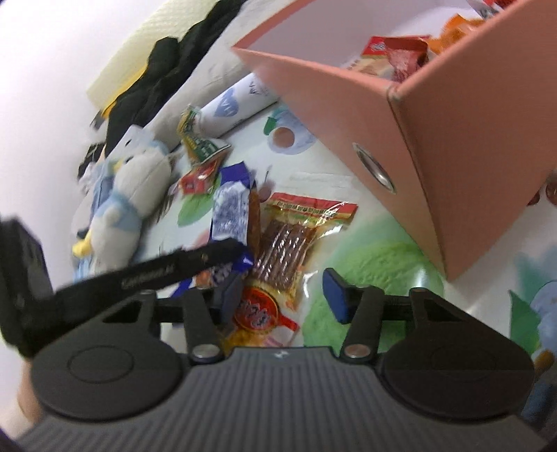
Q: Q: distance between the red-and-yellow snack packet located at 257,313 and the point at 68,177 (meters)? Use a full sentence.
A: From the red-and-yellow snack packet located at 257,313 to the point at 68,177 it is 2.050 m.
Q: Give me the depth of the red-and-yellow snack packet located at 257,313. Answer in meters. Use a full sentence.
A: Relative to the camera, the red-and-yellow snack packet located at 257,313 sits at a depth of 0.190 m.
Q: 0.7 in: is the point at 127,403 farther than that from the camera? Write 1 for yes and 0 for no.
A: 1
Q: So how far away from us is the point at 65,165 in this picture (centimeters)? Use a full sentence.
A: The distance between the lens and the point at 65,165 is 144.9 cm.
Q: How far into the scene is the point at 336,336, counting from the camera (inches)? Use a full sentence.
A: From the lens, the point at 336,336 is about 5.7 in away.
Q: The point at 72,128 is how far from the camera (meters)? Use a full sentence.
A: The point at 72,128 appears at a camera distance of 1.534 m.
